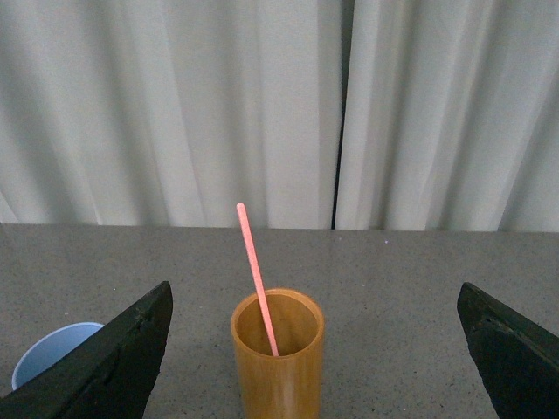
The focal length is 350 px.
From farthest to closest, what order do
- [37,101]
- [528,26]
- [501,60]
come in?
[37,101], [501,60], [528,26]

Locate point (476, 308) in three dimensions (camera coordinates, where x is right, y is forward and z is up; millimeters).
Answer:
(52, 91, -25)

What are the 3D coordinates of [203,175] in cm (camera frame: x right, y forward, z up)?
(-13.7, 61.8, 6.8)

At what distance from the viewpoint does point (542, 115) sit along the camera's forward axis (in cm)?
56.2

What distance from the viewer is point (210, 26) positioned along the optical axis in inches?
19.78

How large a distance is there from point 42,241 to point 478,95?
809mm

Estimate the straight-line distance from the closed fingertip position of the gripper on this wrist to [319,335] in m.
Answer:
0.202

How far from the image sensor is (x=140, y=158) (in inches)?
25.66

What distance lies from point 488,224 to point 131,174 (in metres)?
0.677

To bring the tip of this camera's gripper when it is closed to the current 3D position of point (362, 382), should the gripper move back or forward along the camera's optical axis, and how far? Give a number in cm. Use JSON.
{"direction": "forward", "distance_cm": 28.7}

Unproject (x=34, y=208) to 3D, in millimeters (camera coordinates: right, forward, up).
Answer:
(-493, 692, 12)

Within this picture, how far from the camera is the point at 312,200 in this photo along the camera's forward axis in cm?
63.3

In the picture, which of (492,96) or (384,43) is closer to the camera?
(384,43)

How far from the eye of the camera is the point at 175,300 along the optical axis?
505mm

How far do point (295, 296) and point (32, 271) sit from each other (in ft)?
1.604

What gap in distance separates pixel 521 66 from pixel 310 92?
317 mm

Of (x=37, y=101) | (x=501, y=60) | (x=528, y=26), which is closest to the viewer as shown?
(x=528, y=26)

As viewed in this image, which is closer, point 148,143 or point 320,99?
point 320,99

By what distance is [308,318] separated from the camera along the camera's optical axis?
12.59 inches

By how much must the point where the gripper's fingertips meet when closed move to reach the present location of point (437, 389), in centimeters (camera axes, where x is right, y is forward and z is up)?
(16.4, 27.6, -17.0)

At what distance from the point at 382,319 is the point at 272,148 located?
1.050 ft

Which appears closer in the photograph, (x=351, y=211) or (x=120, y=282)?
(x=120, y=282)

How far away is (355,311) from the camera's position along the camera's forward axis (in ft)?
1.579

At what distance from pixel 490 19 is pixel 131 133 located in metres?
0.596

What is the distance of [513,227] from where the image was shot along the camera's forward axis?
26.84 inches

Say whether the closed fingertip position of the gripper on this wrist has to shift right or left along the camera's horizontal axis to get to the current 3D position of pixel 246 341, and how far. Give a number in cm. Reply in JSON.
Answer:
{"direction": "left", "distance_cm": 3.9}

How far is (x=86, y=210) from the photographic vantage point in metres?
0.710
